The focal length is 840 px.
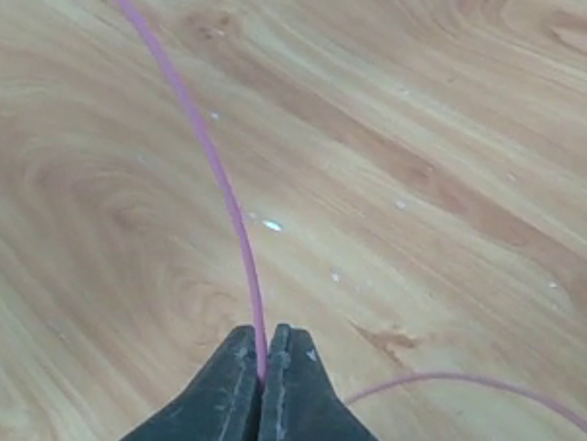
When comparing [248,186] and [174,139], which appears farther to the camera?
[174,139]

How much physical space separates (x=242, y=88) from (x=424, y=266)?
5.10 inches

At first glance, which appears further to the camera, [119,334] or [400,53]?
[400,53]

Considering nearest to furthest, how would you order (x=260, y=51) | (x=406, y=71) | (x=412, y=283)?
(x=412, y=283) < (x=406, y=71) < (x=260, y=51)

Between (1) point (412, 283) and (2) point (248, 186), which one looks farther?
(2) point (248, 186)

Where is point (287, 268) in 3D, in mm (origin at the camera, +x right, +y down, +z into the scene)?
(-2, 19, 338)

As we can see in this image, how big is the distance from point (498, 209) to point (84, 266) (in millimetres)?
177

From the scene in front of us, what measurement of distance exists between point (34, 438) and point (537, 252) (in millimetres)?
209

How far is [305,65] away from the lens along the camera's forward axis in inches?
15.39

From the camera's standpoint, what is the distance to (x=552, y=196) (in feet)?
1.056

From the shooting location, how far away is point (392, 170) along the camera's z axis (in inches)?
13.71

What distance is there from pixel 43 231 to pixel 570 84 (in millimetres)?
239

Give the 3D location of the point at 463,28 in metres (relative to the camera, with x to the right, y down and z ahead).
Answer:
(0.076, -0.086, 0.376)

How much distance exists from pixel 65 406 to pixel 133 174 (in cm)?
11.0

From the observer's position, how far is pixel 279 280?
0.336 metres

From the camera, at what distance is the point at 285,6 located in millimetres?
413

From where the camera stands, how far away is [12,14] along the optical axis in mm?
468

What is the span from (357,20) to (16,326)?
208mm

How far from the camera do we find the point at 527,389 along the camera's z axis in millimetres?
287

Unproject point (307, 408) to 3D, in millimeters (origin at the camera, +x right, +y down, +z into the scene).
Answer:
(2, 23, 100)

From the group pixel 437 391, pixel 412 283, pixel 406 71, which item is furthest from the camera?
pixel 406 71

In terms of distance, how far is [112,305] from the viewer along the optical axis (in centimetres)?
35.1

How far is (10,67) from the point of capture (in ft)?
1.462
